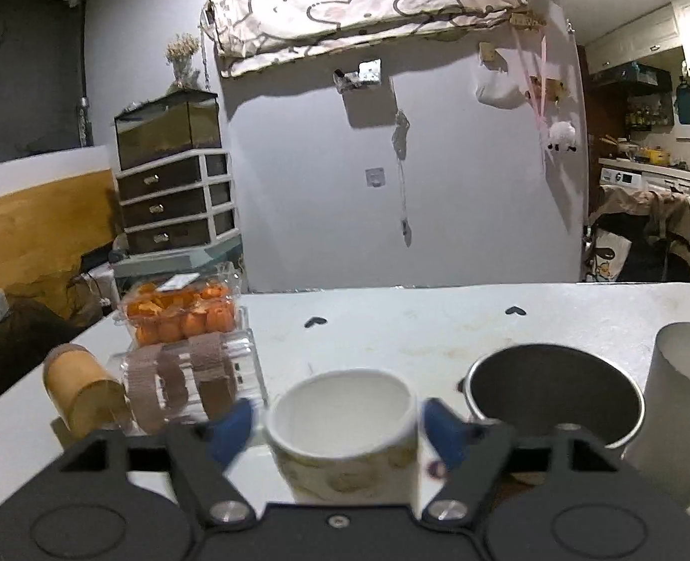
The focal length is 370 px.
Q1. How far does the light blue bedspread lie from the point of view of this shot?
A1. The camera can't see the light blue bedspread from here.

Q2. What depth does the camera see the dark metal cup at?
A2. 0.158 meters.

